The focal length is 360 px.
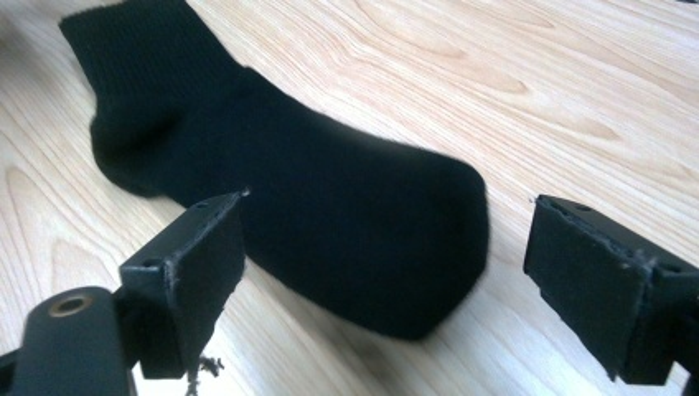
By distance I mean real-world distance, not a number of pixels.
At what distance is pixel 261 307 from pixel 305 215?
4.1 centimetres

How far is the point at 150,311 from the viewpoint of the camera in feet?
0.210

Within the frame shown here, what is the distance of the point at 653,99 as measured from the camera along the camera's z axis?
0.628 feet

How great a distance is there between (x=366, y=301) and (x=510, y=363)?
0.055 m

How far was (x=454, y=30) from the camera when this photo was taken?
228mm

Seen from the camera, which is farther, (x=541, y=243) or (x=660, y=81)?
(x=660, y=81)

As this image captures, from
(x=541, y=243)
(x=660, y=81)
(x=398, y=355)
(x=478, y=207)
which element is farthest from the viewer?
(x=660, y=81)

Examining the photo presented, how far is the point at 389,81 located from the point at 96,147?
0.155 m

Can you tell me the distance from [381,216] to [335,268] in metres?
0.029

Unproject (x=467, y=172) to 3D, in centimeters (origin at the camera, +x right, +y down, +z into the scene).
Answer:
(5.3, -1.1, 15.9)

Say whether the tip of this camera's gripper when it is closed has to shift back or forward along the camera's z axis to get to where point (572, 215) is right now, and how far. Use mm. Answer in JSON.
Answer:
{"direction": "back", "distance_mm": 31}

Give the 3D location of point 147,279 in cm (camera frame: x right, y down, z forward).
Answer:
(-3.5, 1.4, 6.3)

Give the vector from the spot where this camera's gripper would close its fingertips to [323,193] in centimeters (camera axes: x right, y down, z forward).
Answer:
(-2.0, -0.8, 4.5)

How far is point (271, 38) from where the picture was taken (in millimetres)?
230

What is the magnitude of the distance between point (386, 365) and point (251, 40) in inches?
8.05

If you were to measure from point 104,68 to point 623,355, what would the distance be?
0.252 meters

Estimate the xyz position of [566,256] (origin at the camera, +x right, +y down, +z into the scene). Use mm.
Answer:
(50, 14, 82)

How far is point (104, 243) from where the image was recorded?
6.16 inches

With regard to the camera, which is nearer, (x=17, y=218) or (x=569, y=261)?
(x=569, y=261)

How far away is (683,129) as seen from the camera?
180 millimetres

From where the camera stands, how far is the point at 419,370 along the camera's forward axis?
127mm

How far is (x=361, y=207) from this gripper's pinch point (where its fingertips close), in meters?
0.042

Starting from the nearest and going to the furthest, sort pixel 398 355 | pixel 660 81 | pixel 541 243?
pixel 541 243 < pixel 398 355 < pixel 660 81

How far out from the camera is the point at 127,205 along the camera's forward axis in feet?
0.546

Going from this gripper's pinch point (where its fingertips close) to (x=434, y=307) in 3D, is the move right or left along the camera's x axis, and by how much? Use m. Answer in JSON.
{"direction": "right", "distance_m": 0.023}

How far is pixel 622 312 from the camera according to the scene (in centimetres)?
6.7

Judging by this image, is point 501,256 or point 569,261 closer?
point 569,261
